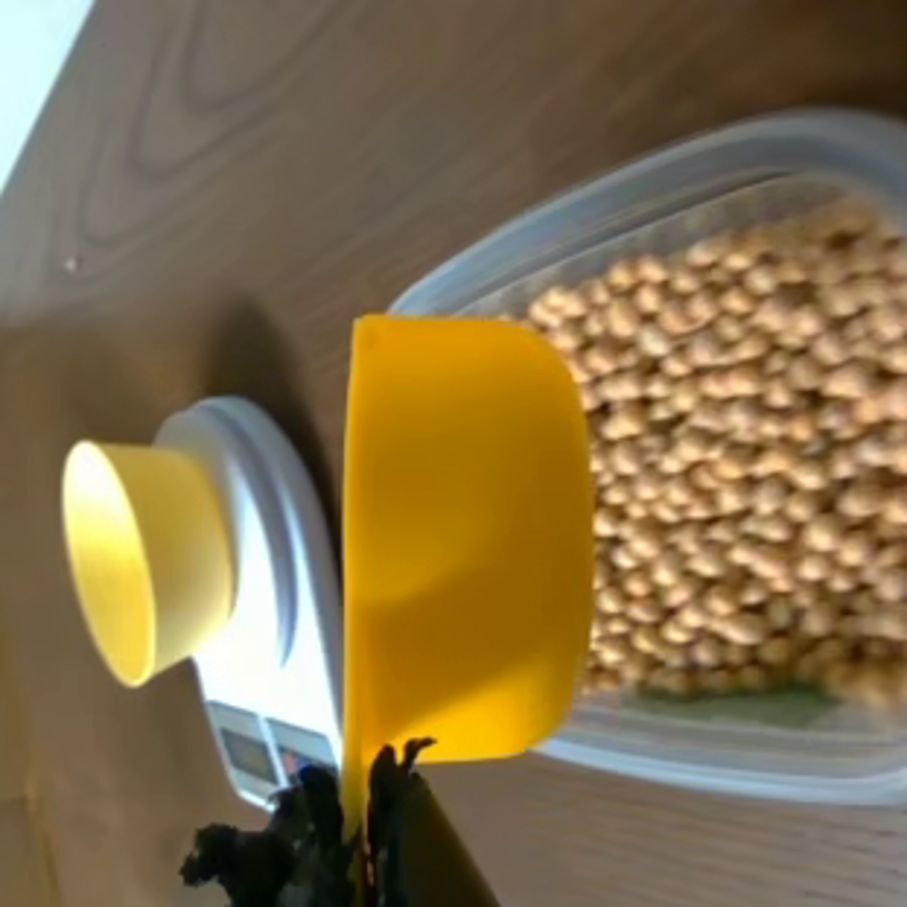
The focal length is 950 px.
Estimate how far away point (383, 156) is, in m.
0.351
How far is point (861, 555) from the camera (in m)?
0.173
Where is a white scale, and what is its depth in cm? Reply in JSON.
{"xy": [269, 654], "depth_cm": 43.8}
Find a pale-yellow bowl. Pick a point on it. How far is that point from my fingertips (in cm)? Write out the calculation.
Where the fingertips would meet: pixel (327, 868), depth ≈ 9.5 cm
Pale-yellow bowl: pixel (147, 523), depth ≈ 40.9 cm
Forward = object depth - fingertip depth = 40.9 - 9.5 = 31.4 cm
Right of the fingertips ≈ -7.8 cm
Down from the fingertips ≈ -3.3 cm
Distance = sqrt(forward^2 + right^2 + down^2) = sqrt(31.4^2 + (-7.8)^2 + (-3.3)^2) = 32.5 cm
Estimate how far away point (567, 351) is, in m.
0.216
